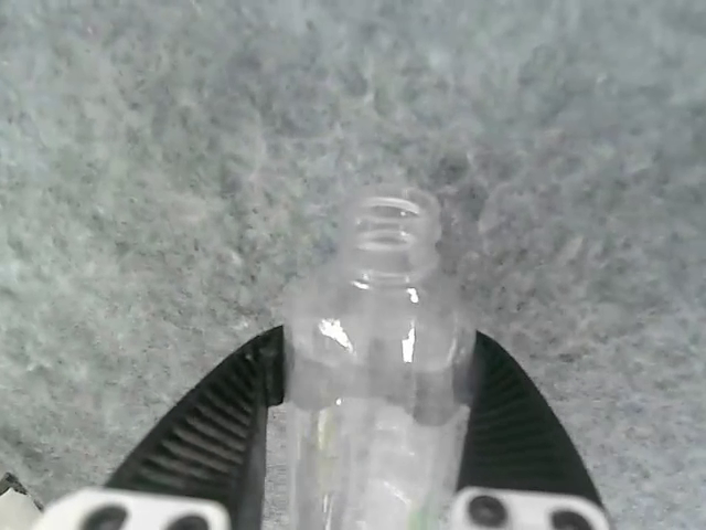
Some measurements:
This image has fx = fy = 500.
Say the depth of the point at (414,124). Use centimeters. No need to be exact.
Somewhere near 11 centimeters.
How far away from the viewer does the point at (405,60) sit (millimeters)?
Somewhere near 105 millimeters.
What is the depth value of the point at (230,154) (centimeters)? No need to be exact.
Close to 12 centimeters.
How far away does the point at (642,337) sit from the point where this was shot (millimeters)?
Close to 132 millimeters.
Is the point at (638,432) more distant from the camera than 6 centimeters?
yes
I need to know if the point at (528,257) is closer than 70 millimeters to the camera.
no
